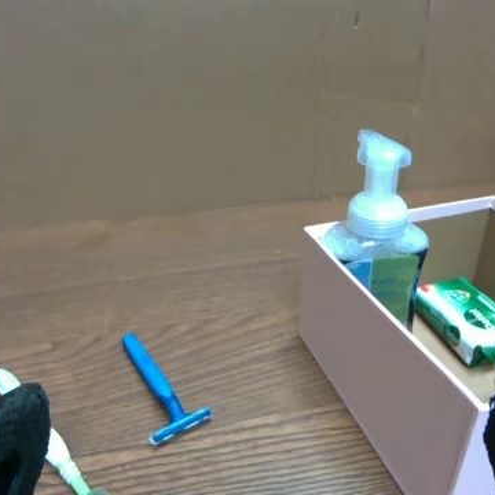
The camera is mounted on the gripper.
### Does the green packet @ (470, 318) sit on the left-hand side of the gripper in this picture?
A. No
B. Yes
A

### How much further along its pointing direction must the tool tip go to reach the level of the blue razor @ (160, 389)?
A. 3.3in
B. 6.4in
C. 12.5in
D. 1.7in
B

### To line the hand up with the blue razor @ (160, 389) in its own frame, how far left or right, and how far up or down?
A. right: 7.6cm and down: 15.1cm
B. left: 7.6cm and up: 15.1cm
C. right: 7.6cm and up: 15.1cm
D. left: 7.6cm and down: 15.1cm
D

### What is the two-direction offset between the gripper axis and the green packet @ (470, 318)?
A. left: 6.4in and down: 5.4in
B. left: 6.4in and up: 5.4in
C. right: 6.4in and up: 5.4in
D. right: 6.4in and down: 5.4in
D

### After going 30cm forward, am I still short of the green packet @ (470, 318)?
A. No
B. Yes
A

